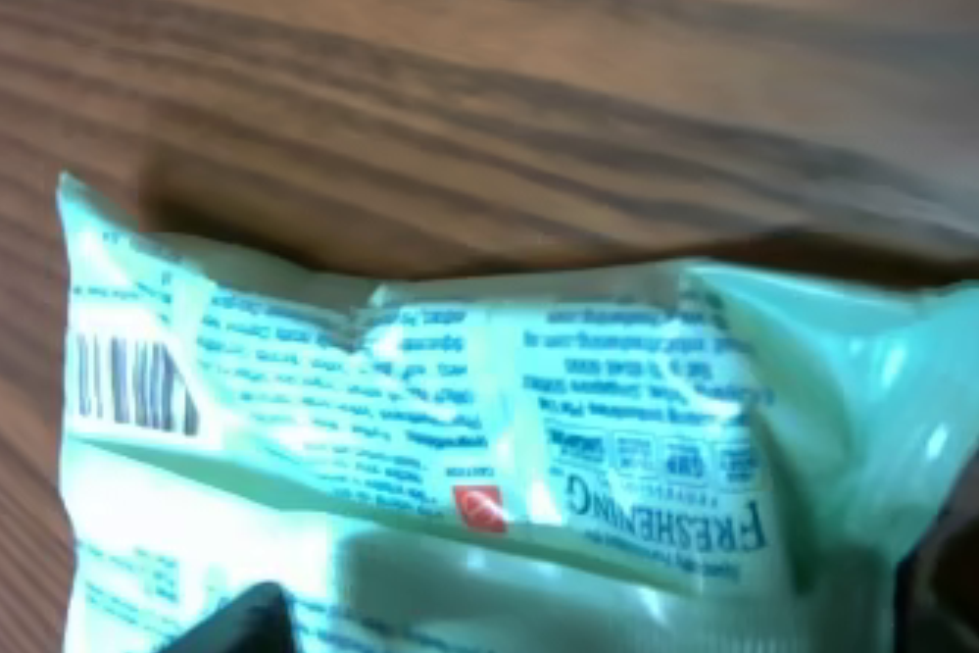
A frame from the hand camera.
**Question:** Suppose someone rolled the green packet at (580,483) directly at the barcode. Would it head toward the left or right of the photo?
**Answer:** Left.

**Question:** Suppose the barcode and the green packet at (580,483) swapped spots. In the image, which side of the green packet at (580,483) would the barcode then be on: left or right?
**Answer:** Right.

